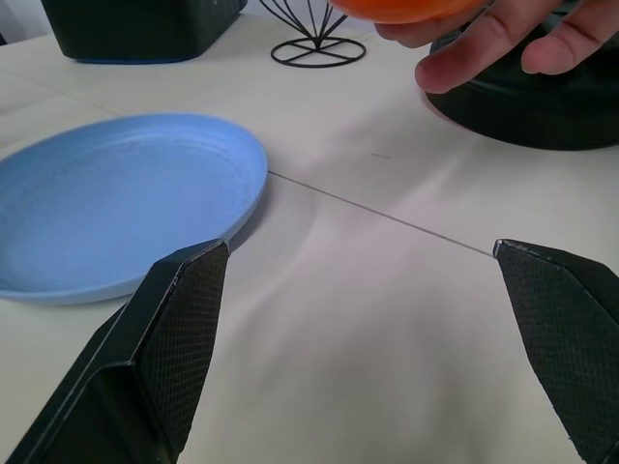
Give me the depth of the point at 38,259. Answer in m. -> 0.229m
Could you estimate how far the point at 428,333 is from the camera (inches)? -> 7.2in
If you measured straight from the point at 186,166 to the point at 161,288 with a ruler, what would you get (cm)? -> 24.4cm
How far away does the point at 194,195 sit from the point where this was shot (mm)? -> 273mm
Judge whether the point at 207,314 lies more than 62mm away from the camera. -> Yes
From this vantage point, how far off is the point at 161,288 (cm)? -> 7.0cm
